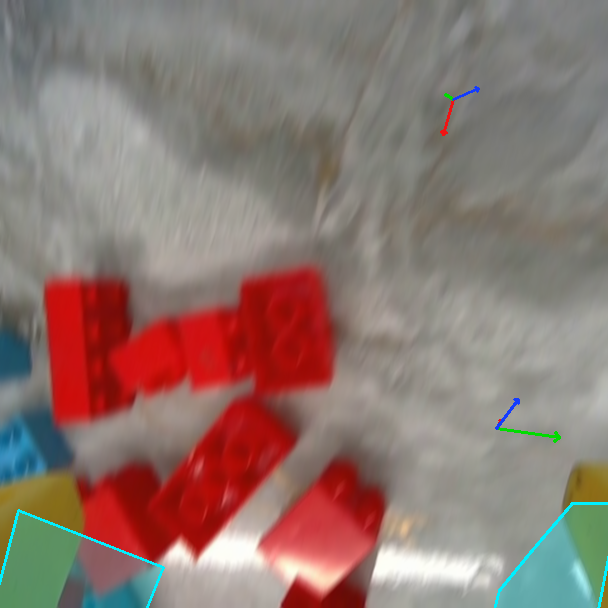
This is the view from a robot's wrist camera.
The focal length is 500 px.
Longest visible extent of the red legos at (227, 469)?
I make the red legos at (227, 469) about 0.069 m.
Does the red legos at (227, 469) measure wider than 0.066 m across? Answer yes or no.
No.
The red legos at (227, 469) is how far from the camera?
Looks like 0.209 m.
